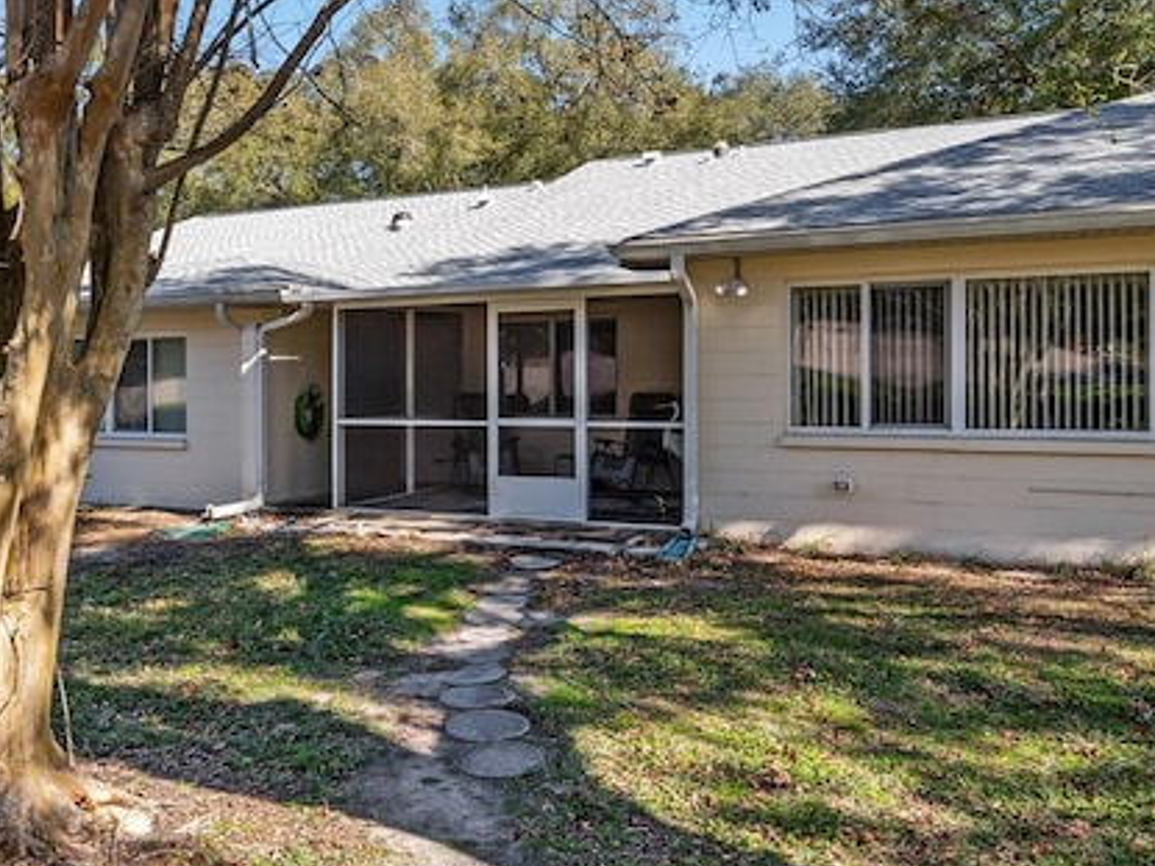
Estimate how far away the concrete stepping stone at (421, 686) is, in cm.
582.6
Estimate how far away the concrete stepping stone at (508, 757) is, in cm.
466.8
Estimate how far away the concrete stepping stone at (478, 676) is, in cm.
596.1
